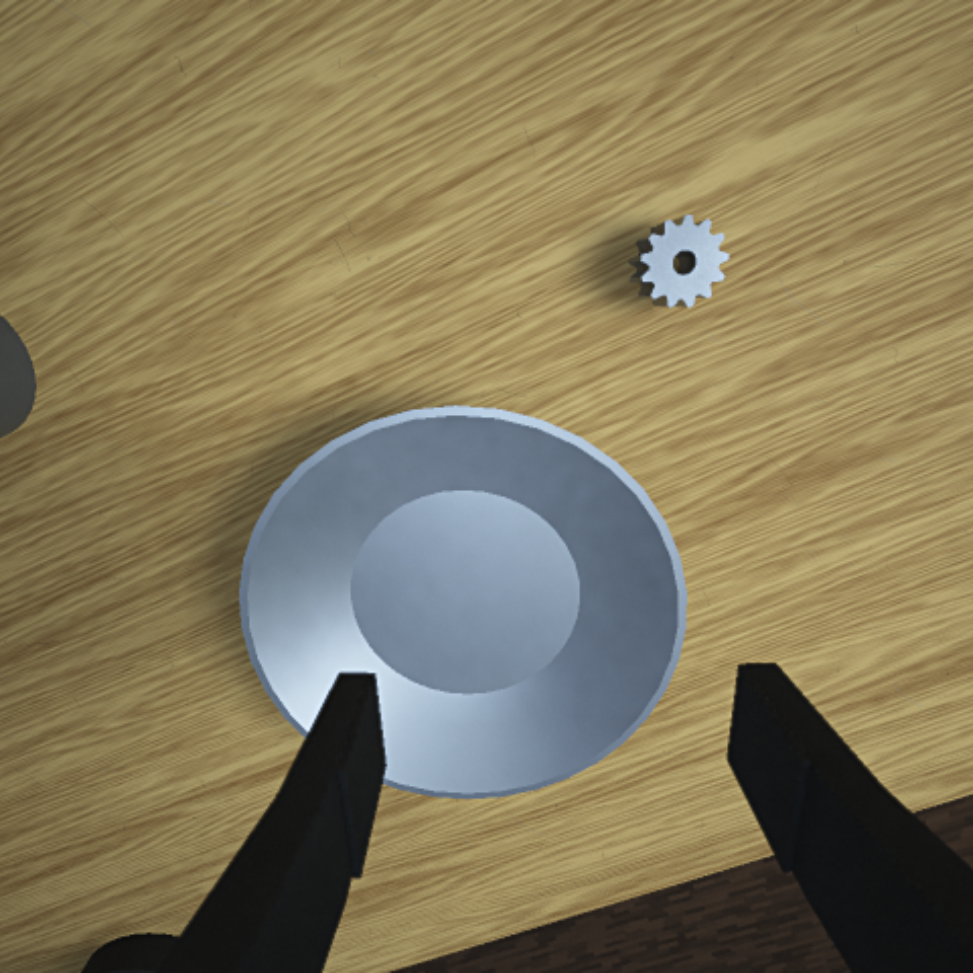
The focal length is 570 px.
Is the plate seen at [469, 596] positioned to the left or right of the gripper in this frame?
left
how far till the fingertips are even with the gear
[millimetres] Roughly is fine.
95
What's the depth of the plate in this frame? [millimetres] Roughly is fine.
226
